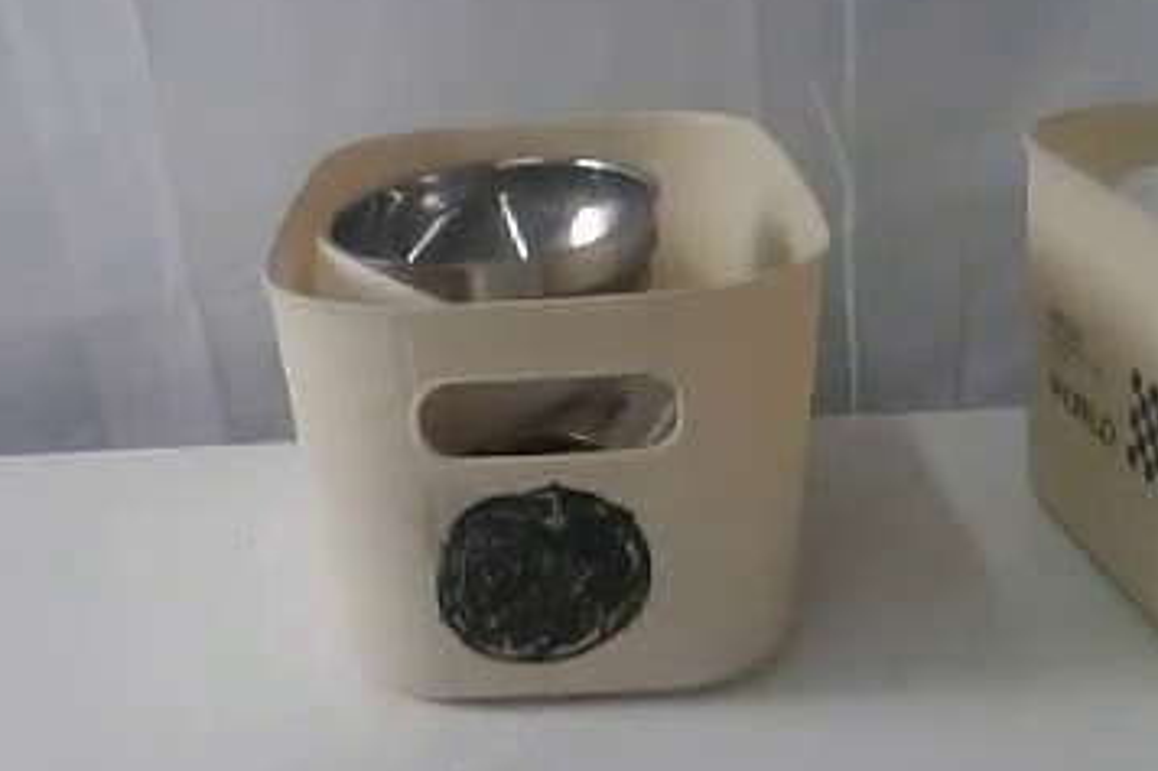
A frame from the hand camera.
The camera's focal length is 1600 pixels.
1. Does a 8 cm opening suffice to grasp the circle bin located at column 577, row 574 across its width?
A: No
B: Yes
A
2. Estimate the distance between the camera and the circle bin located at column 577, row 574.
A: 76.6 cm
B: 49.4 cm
B
